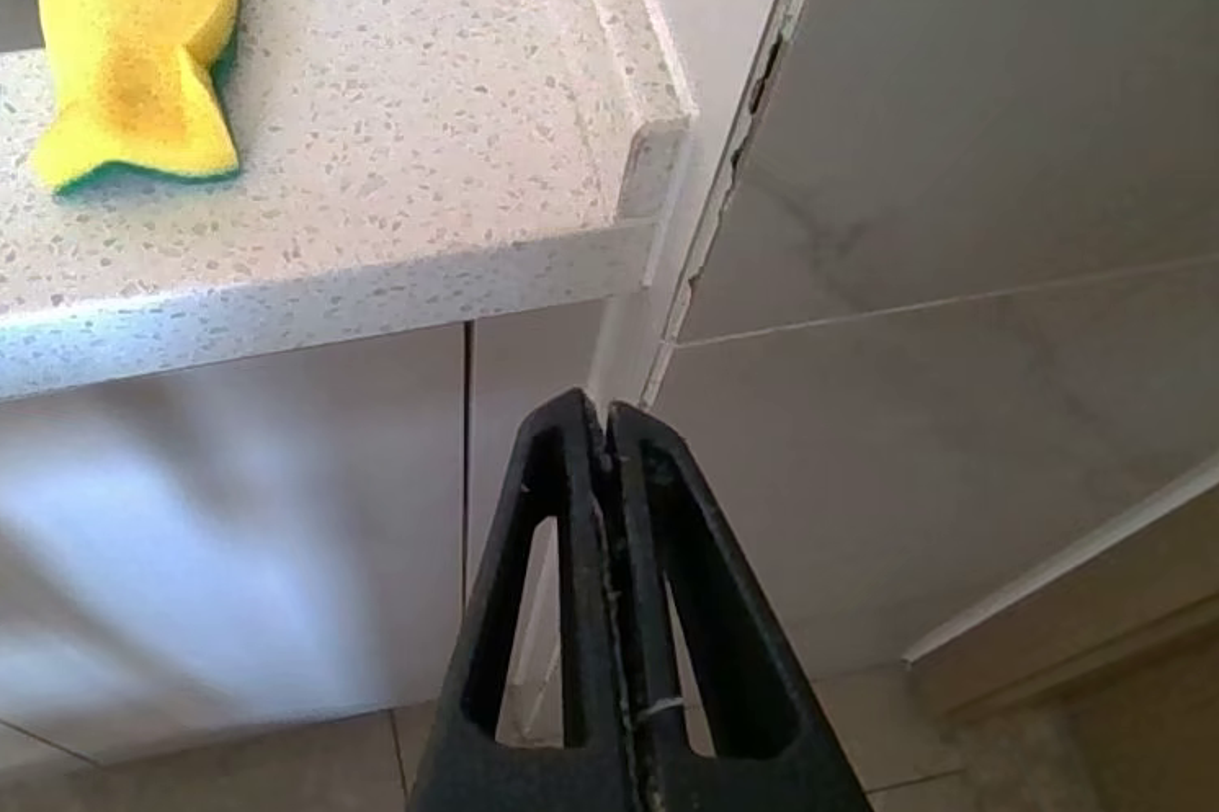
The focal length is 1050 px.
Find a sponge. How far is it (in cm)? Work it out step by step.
Pixel: (136, 51)
Opposite edges: (44, 52), (228, 57)
Span in the image = √((228 − 44)² + (57 − 52)²) = 184 px
Physical span ≈ 5.5 cm
Depth = focal length × physical span ÷ span in the image = 1050 × 5.5 ÷ 184 = 31.4 cm
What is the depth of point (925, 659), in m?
1.17
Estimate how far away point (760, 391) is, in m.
0.43
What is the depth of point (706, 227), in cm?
30.2
